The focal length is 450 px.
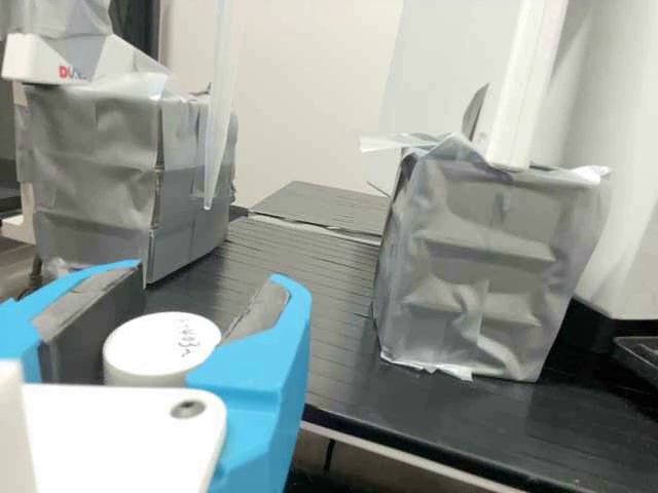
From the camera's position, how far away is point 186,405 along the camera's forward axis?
6.9 cm

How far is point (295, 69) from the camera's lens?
99.6 cm

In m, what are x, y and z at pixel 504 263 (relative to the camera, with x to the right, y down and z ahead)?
(0.085, 0.009, 0.224)

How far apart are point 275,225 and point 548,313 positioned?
0.287 m

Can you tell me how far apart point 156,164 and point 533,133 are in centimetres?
19.6

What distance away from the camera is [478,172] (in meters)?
0.210

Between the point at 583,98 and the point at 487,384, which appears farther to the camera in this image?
the point at 583,98

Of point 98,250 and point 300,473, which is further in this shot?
point 98,250

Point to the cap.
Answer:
(161, 348)

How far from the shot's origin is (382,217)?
23.16 inches

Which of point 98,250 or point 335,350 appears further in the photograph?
point 98,250

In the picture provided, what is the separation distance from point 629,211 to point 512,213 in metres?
0.066

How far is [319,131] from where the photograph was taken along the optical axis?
1.020 m

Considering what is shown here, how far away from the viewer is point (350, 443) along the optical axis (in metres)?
0.194

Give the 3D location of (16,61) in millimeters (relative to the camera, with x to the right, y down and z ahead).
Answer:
(-165, -97, 236)

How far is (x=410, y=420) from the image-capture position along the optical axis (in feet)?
0.650

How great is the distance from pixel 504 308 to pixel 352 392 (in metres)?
0.089

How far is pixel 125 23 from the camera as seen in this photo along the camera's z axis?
966 mm
